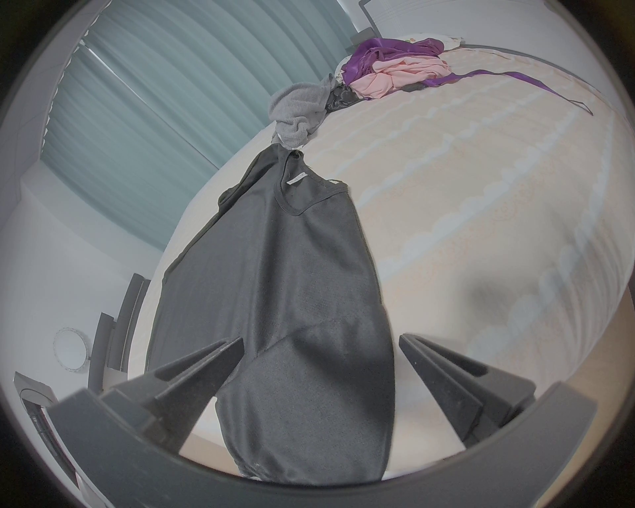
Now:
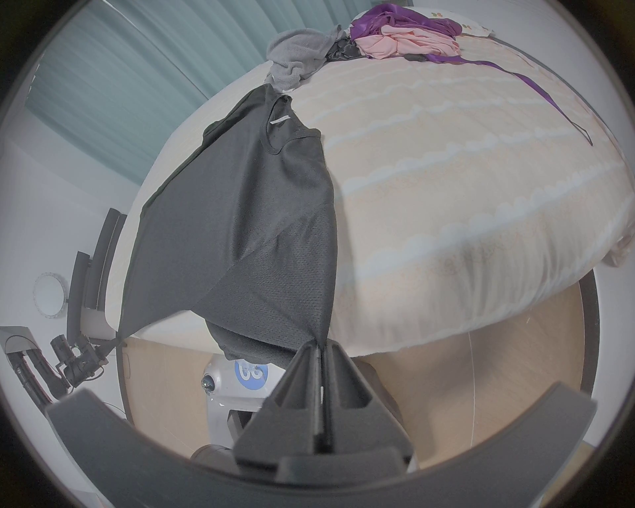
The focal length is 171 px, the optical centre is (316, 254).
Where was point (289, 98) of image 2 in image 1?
[300, 153]
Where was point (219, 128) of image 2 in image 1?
[234, 194]
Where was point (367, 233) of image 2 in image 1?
[458, 312]
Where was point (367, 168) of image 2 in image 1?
[426, 220]
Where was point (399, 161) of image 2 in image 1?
[460, 204]
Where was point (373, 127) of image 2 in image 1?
[411, 168]
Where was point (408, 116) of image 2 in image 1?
[444, 148]
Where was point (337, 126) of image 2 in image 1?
[368, 175]
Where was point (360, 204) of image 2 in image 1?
[436, 272]
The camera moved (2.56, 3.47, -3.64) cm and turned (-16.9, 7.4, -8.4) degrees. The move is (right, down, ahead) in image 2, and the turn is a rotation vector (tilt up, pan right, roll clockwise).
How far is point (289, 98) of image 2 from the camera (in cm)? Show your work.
Match in image 1: (300, 153)
Lens distortion: too large to triangulate
Depth by eye ≈ 26.2 cm
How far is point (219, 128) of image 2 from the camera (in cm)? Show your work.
Match in image 1: (234, 194)
Lens distortion: too large to triangulate
Depth by eye ≈ 31.6 cm
